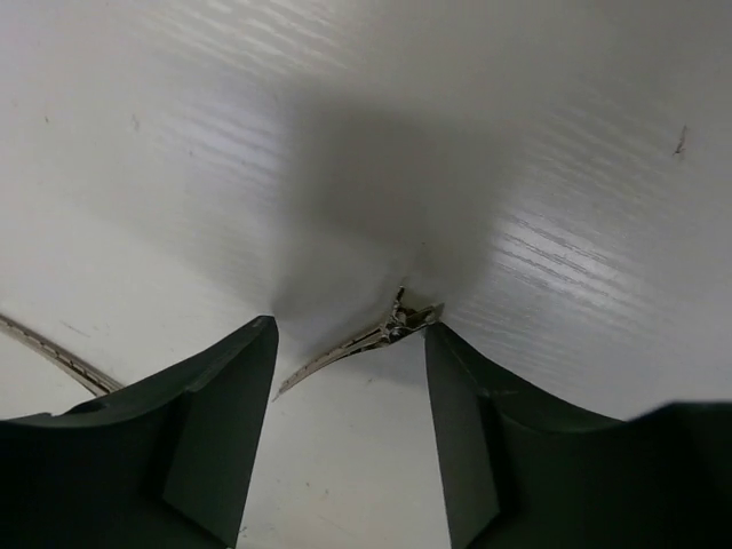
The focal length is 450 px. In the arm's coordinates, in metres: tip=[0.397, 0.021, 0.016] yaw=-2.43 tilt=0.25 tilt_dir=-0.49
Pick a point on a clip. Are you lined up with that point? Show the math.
Clip: at (364, 339)
Spot straight below the gripper: (349, 322)
Gap right in the image ≈ 0.005 m
Gap up in the image ≈ -0.008 m
Image right, in the arm's axes = (cos(yaw), sin(yaw)) = (cos(-2.43), sin(-2.43)) = (-0.757, -0.653)
Image up, in the arm's axes = (-sin(yaw), cos(yaw)) = (0.653, -0.757)
Move = gap right * image right + gap up * image up = 0.005 * (-0.757, -0.653) + (-0.008) * (0.653, -0.757) = (-0.009, 0.003) m
New position = tip + move = (0.397, 0.021) + (-0.009, 0.003) = (0.388, 0.024) m
Distance to move = sqrt((-0.009)^2 + 0.003^2) = 0.009 m
Lined up (within 0.02 m)? 0.009 < 0.02, so yes
